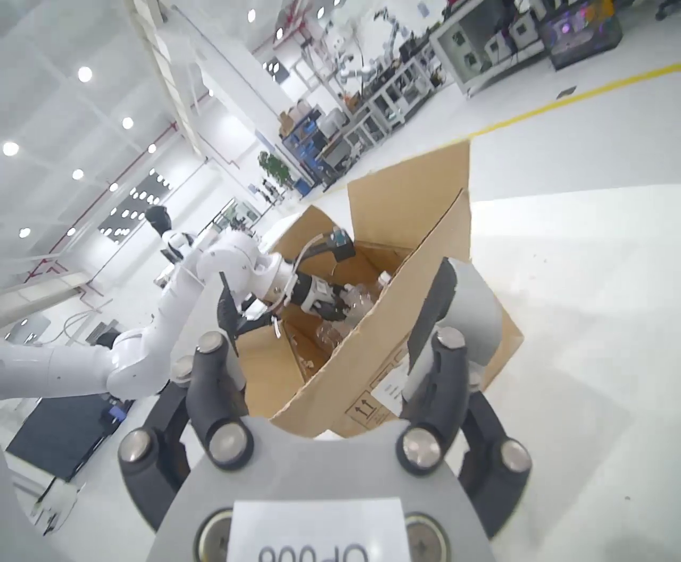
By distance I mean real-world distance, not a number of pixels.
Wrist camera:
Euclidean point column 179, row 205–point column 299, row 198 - 3.3 meters
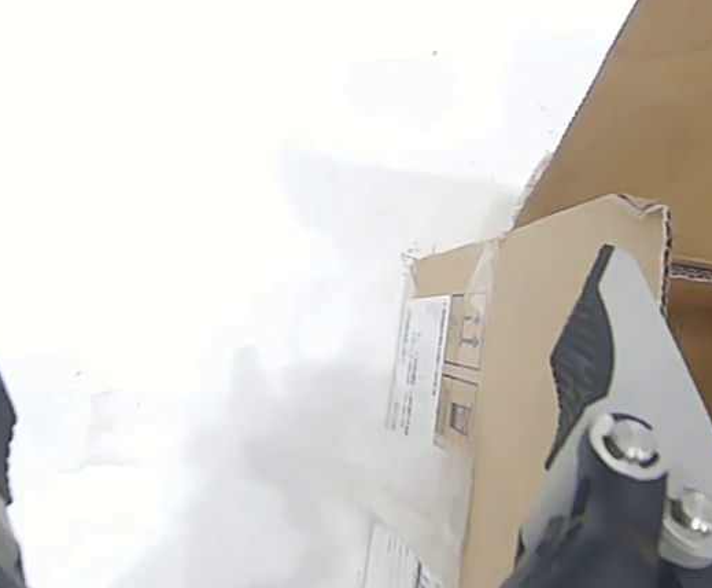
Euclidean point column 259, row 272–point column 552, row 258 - 0.2 meters
